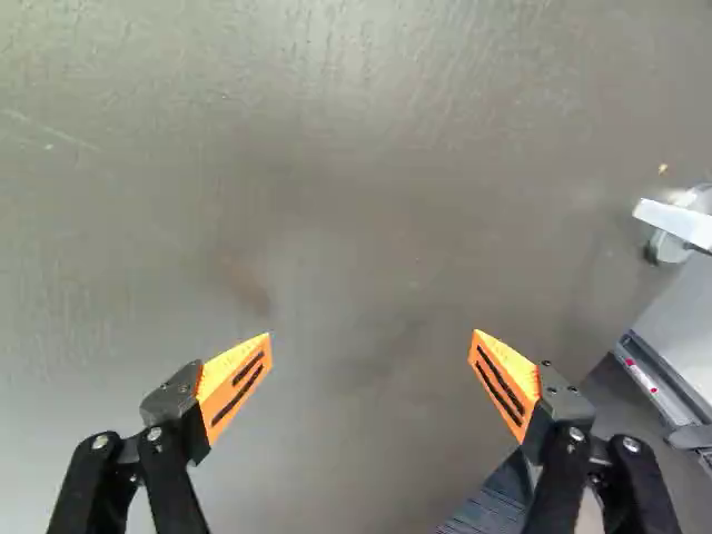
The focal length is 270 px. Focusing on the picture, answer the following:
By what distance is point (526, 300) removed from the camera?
0.758 ft

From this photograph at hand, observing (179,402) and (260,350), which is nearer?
(179,402)

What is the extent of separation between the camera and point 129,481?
100 millimetres

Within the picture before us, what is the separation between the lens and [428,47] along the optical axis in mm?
122

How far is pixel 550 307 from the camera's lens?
245 mm

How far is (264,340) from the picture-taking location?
0.161 metres

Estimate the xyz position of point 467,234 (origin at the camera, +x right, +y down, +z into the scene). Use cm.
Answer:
(6.8, -2.9, 17.6)

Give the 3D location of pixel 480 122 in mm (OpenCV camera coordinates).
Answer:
(62, -84, 142)

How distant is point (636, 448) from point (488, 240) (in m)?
0.127

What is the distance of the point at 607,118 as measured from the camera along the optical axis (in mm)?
162

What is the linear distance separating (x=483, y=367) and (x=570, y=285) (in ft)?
0.460

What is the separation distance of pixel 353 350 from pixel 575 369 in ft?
0.966

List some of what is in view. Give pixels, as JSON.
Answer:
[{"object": "whiteboard marker", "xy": [651, 384]}, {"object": "silver lever handle", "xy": [673, 220]}]

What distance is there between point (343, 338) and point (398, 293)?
0.052 m

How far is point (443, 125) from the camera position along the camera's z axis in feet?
0.453

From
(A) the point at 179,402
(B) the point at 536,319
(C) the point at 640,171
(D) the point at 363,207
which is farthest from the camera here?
(B) the point at 536,319

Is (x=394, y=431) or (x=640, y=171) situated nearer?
(x=640, y=171)

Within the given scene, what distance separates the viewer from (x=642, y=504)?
0.259 ft
